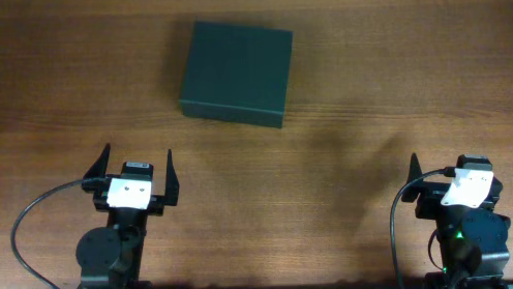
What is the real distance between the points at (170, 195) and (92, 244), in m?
0.16
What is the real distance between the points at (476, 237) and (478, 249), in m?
0.01
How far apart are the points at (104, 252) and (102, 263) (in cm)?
1.4
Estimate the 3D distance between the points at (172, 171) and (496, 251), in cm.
46.3
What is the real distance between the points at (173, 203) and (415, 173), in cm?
38.7
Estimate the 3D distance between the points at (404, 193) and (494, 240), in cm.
17.4
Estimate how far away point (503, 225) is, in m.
0.60
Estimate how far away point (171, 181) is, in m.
0.72
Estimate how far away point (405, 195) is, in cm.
74.4
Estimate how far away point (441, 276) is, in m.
0.70
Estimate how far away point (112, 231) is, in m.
0.60
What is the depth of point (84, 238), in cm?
60.0
